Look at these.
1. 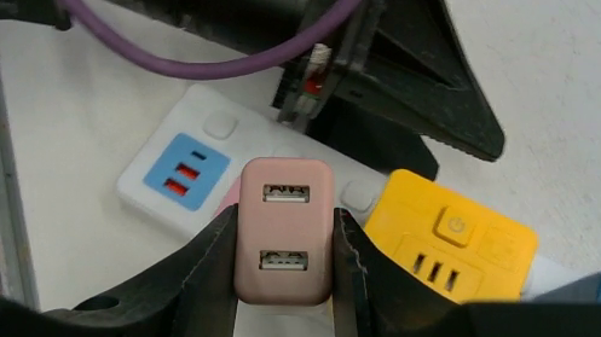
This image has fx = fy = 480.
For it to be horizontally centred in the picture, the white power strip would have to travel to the right.
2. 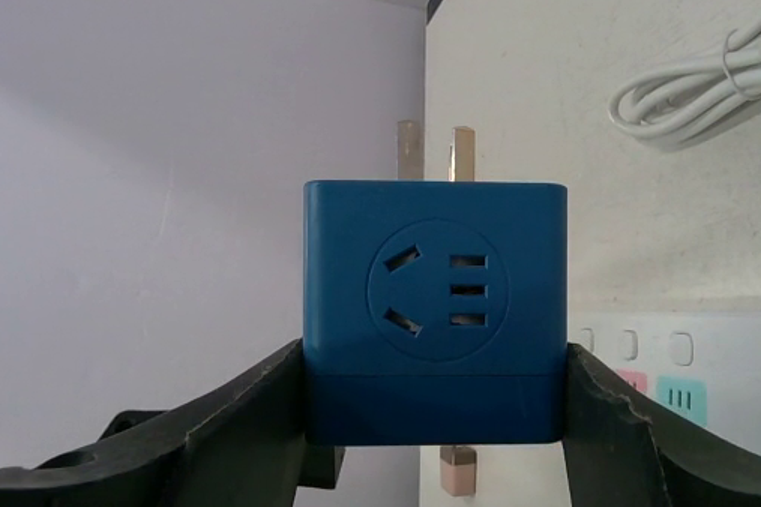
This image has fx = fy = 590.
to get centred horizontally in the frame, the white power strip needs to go left.
